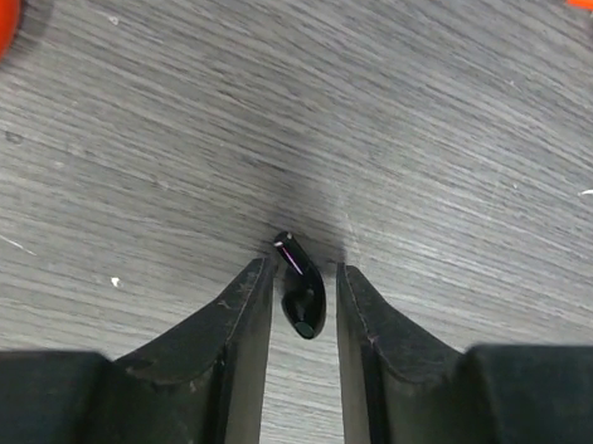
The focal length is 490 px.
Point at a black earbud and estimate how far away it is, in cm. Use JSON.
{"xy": [304, 299], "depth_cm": 14.7}
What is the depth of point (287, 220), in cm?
14.4
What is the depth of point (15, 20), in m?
0.106
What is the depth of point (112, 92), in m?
0.122
